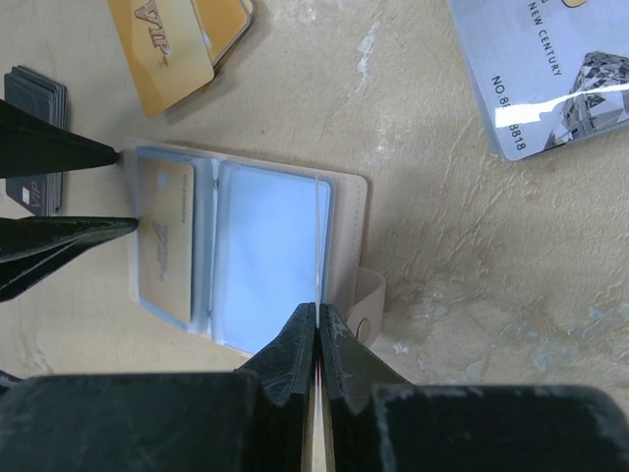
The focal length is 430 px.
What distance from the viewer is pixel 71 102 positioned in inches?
10.94

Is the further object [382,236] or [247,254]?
[247,254]

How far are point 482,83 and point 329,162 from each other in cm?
7.3

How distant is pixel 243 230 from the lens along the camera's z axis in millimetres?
210

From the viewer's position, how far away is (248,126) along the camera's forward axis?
0.209 m

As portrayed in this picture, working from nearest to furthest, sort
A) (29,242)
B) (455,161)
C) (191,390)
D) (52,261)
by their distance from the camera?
1. (191,390)
2. (455,161)
3. (29,242)
4. (52,261)

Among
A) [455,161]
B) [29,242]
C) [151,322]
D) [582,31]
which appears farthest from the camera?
[151,322]

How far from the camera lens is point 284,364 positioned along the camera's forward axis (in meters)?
0.088

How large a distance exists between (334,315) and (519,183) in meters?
0.084

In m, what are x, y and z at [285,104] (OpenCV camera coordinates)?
(-0.013, -0.060, 0.196)

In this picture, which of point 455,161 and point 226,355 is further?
point 226,355

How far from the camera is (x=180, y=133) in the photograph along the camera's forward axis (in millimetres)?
233

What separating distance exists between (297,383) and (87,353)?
31.6cm

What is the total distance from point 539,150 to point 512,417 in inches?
4.86

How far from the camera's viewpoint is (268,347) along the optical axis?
0.100m

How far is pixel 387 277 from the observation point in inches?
7.35

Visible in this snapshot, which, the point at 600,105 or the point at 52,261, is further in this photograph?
the point at 52,261

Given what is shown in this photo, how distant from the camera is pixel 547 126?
0.131 metres

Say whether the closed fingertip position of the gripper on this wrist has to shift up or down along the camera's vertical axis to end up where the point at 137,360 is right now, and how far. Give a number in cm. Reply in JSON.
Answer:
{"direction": "down", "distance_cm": 5.9}

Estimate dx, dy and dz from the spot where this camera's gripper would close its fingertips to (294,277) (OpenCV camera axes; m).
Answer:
(-0.011, -0.009, 0.052)

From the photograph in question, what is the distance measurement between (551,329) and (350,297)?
0.080 m

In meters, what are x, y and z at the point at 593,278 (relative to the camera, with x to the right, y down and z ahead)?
(0.098, 0.015, 0.146)

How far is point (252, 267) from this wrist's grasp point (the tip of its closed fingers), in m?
0.073

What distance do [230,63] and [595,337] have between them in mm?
194

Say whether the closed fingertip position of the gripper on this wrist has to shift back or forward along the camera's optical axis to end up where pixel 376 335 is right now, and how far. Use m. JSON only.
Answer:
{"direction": "forward", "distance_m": 0.047}

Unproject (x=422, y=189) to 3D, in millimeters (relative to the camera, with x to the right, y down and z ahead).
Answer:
(43, -19, 171)

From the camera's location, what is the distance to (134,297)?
0.922 ft
